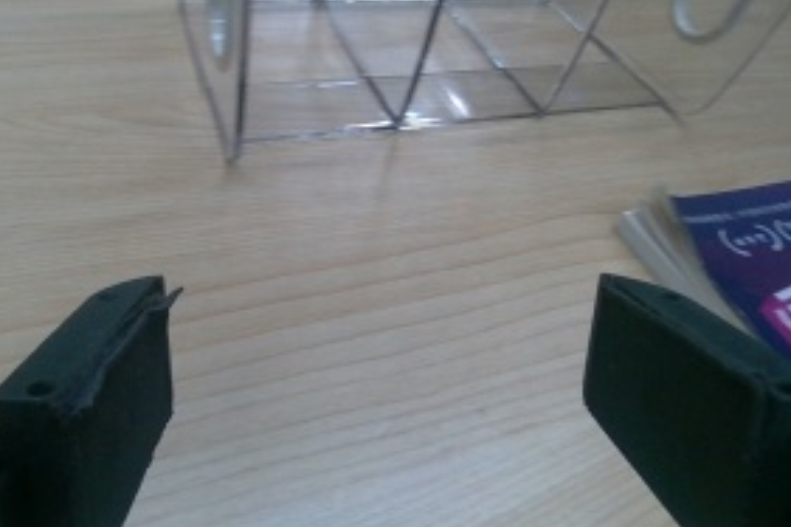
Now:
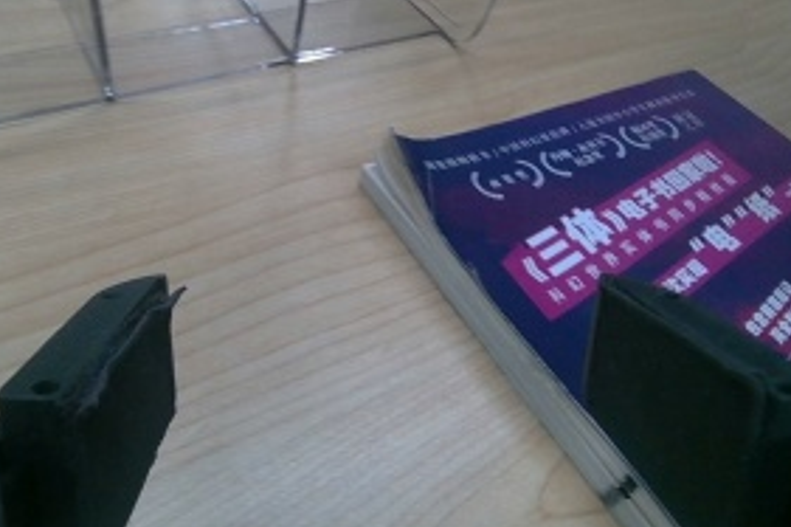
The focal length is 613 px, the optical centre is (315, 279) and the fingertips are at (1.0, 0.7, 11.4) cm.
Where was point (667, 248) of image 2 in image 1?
out of view
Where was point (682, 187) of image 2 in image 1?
out of view
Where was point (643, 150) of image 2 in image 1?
out of view
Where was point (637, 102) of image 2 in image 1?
out of view
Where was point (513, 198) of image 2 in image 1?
[758, 257]
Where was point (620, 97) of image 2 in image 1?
out of view
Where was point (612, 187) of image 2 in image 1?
out of view
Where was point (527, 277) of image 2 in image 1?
[782, 325]
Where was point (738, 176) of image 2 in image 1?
out of view
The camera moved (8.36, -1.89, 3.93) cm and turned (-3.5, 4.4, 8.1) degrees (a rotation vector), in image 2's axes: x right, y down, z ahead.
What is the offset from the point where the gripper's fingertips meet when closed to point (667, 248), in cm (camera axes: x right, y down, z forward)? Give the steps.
Same point in image 1: out of view, so can't triangulate
Estimated depth ≈ 20.6 cm
Right of the camera = (x - centre x) * depth / focal length = (667 - 315) * 20.6 / 613 = 11.8 cm
Down from the camera = (y - centre y) * depth / focal length = (248 - 279) * 20.6 / 613 = -1.0 cm
Offset = (right, down, depth) - fingertips = (11.8, -1.0, 20.6) - (1.0, 0.7, 11.4) = (10.8, -1.7, 9.2) cm
Between the fingers? no
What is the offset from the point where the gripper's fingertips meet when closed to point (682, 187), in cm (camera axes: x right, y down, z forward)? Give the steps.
Same point in image 1: out of view, so can't triangulate
Estimated depth ≈ 22.7 cm
Right of the camera = (x - centre x) * depth / focal length = (682 - 315) * 22.7 / 613 = 13.6 cm
Down from the camera = (y - centre y) * depth / focal length = (187 - 279) * 22.7 / 613 = -3.4 cm
Offset = (right, down, depth) - fingertips = (13.6, -3.4, 22.7) - (1.0, 0.7, 11.4) = (12.6, -4.1, 11.3) cm
Between the fingers? no
